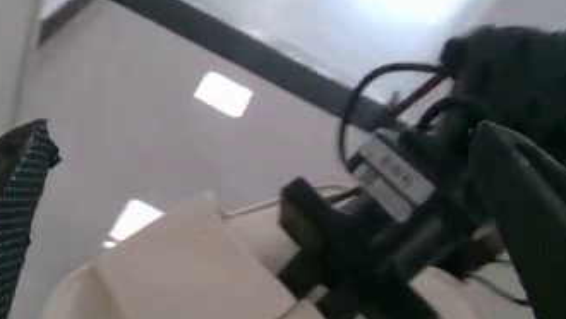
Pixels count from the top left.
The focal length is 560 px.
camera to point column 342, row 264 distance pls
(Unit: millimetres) 302 millimetres
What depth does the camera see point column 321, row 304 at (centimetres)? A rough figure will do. 30 centimetres
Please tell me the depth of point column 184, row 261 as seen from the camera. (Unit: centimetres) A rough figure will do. 29 centimetres
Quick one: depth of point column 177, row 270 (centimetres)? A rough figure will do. 28 centimetres
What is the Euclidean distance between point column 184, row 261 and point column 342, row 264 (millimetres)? 83 millimetres
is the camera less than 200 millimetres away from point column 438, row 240 Nope
